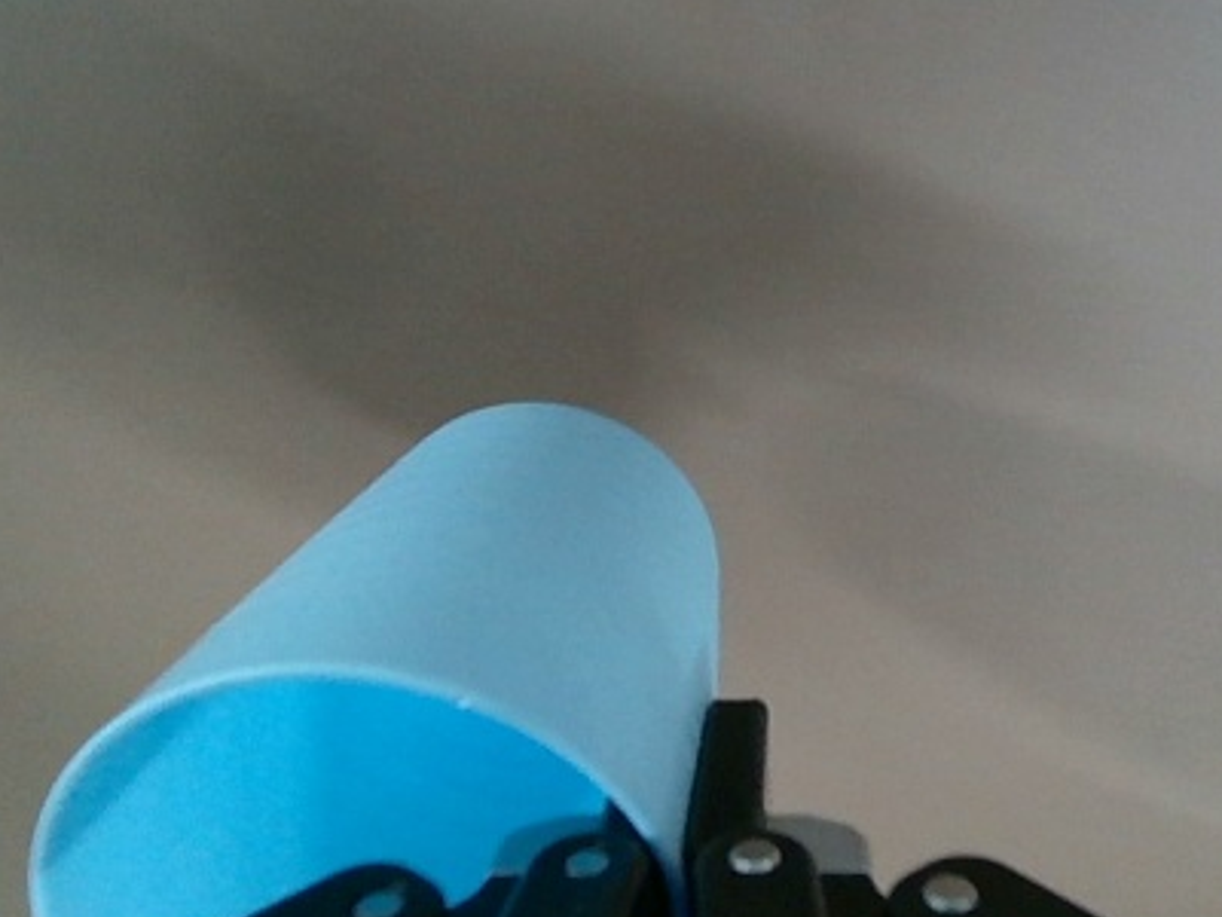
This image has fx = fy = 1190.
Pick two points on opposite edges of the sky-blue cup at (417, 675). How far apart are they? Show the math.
Real size ~ 7.8 cm
Edge pixels: (88, 743), (717, 614)
Size in pixels = sqrt((717 - 88)**2 + (743 - 614)**2) = 642 px
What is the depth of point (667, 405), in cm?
26.2
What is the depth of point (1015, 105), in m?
0.22
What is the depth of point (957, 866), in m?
0.11
